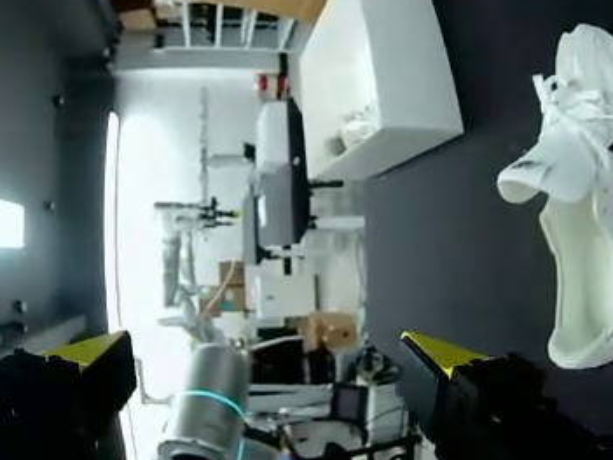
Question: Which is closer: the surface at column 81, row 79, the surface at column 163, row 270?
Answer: The surface at column 163, row 270

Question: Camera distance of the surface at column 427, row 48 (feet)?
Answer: 1.6 ft

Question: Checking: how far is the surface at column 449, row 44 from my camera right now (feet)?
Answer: 1.6 ft

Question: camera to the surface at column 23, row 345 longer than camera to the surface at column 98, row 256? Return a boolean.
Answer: False

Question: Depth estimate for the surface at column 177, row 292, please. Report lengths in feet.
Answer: 5.1 ft

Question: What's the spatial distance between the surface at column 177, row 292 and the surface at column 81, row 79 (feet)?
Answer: 14.3 ft

